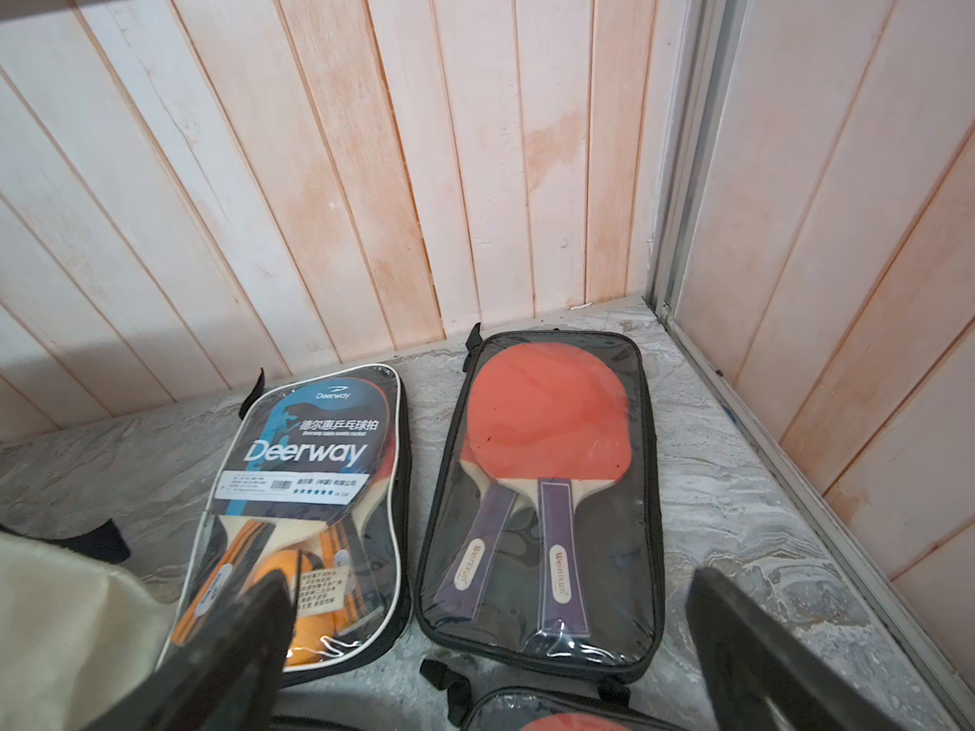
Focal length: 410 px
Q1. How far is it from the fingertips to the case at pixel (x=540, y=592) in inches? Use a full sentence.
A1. The case at pixel (x=540, y=592) lies roughly 8.2 in from the fingertips.

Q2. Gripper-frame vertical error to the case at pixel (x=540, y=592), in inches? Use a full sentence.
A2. The up/down offset of the case at pixel (x=540, y=592) from the tool axis, in the tool frame, is 6.6 in down.

